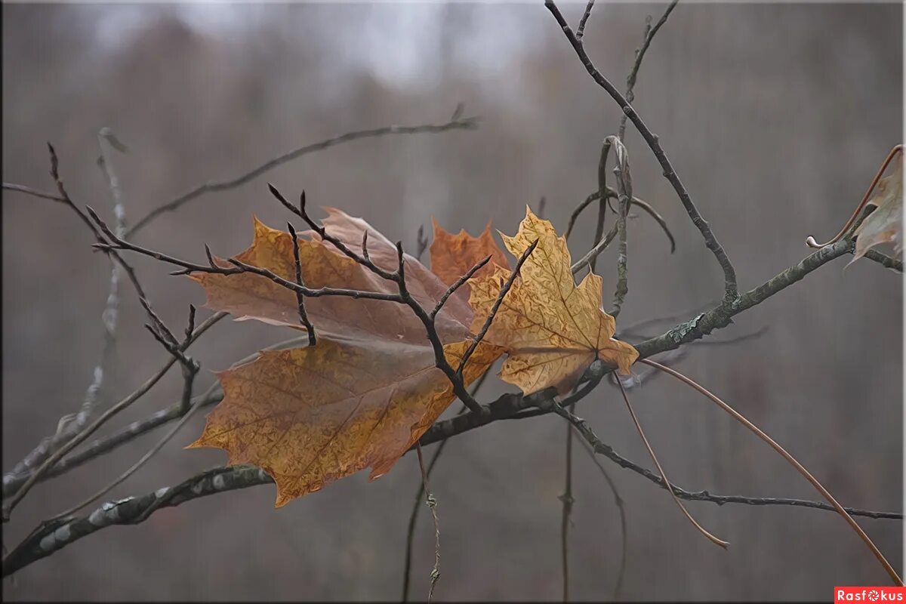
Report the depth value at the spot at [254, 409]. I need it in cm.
about 45.3 centimetres
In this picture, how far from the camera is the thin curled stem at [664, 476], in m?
about 0.437 metres
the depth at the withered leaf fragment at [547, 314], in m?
about 0.445 metres
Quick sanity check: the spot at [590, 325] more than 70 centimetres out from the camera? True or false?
false
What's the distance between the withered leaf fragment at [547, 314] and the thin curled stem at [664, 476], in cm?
about 8.4 centimetres
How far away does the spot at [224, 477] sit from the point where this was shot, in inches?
about 20.2 inches
